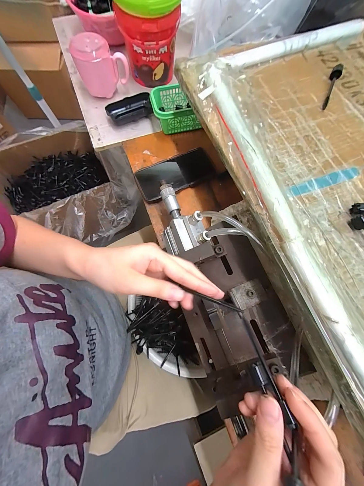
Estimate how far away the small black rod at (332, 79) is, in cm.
28.2
